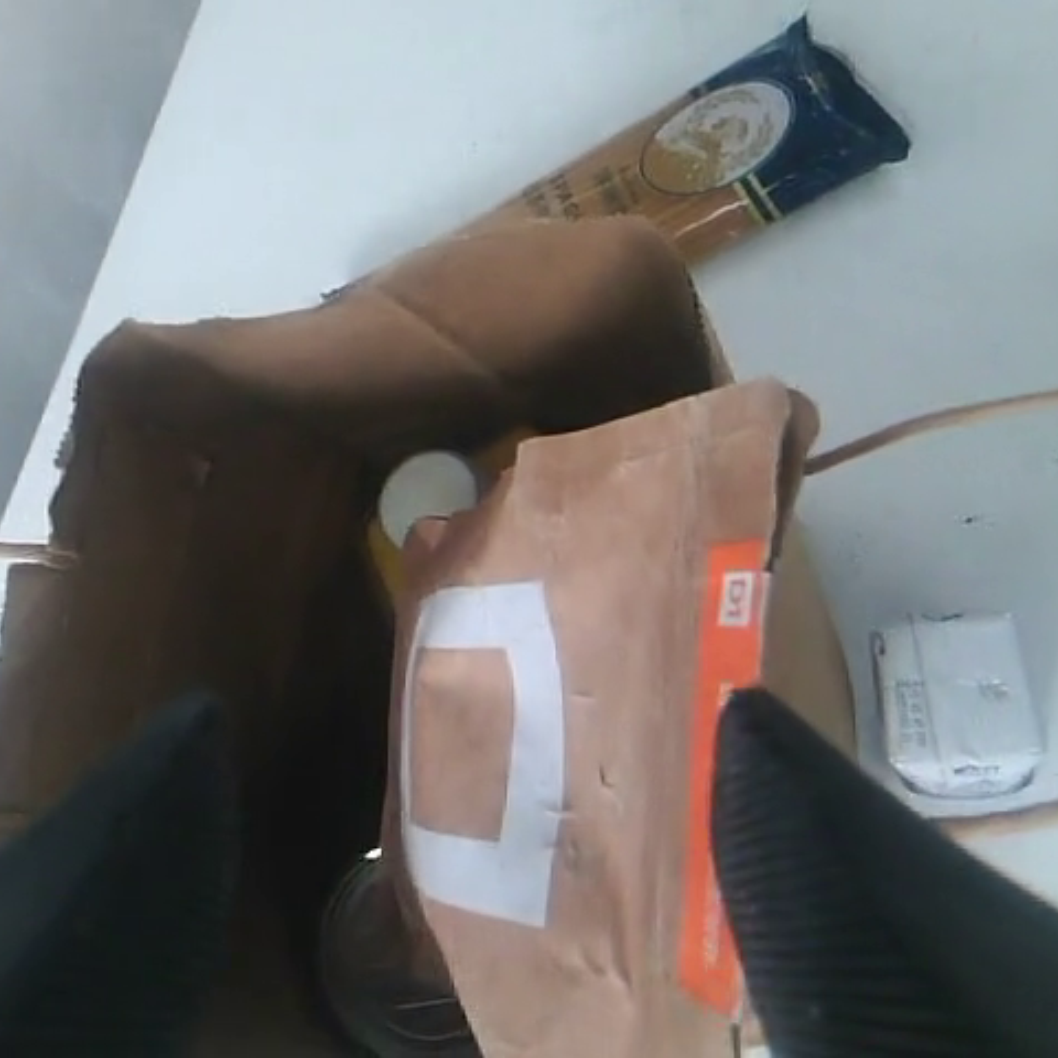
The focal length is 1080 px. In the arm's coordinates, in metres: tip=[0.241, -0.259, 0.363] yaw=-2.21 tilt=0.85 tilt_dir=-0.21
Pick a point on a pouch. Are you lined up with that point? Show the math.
Pouch: pixel (605, 818)
Where the gripper would land, going straight down: (663, 828)
Gap right in the image: about -0.015 m
Gap up in the image: about 0.004 m
Image right, in the arm's axes = (cos(yaw), sin(yaw)) = (cos(-2.21), sin(-2.21)) = (-0.597, -0.803)
Image up, in the arm's axes = (-sin(yaw), cos(yaw)) = (0.803, -0.597)
Move = gap right * image right + gap up * image up = -0.015 * (-0.597, -0.803) + 0.004 * (0.803, -0.597) = (0.012, 0.010) m
Goal = tip + move = (0.241, -0.259) + (0.012, 0.010) = (0.253, -0.249) m
Length of the move = sqrt(0.012^2 + 0.010^2) = 0.016 m
Lined up (within 0.02 m)? 0.016 < 0.02, so yes
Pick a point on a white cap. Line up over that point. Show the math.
White cap: pixel (422, 492)
Where the gripper would land, going straight down: (663, 828)
Gap right in the image: about -0.104 m
Gap up in the image: about 0.120 m
Image right, in the arm's axes = (cos(yaw), sin(yaw)) = (cos(-2.21), sin(-2.21)) = (-0.597, -0.803)
Image up, in the arm's axes = (-sin(yaw), cos(yaw)) = (0.803, -0.597)
Move = gap right * image right + gap up * image up = -0.104 * (-0.597, -0.803) + 0.120 * (0.803, -0.597) = (0.158, 0.012) m
Goal = tip + move = (0.241, -0.259) + (0.158, 0.012) = (0.399, -0.247) m
Length of the move = sqrt(0.158^2 + 0.012^2) = 0.158 m
Lined up to begin with (within 0.02 m)? 0.158 >= 0.02, so no
